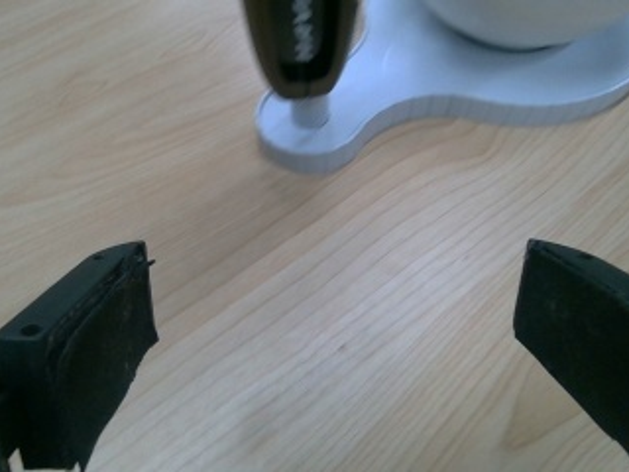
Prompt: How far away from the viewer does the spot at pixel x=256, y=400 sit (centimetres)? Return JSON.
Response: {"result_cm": 17.2}

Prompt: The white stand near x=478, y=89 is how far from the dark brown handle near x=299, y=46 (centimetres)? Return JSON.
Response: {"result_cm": 11.5}

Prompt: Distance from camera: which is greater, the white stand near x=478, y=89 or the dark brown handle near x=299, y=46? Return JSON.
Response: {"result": "white stand"}

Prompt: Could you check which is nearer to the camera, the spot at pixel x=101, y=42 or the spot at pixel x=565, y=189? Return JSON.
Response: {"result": "spot at pixel x=565, y=189"}

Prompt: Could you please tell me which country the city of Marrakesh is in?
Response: Marrakesh is in Morocco.

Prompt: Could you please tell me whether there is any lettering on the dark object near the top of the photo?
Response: Yes, there is some pale lettering on it.

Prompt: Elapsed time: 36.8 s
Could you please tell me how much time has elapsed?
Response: The elapsed time is 36.8 seconds.

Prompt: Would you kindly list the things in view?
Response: In view are a dark object with pale lettering, a pale grey stand with a curved edge, part of a rounded white object, a wood-grained surface and two black gripper fingers.

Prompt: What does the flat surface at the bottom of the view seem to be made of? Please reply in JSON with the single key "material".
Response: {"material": "wood or a wood-effect laminate"}

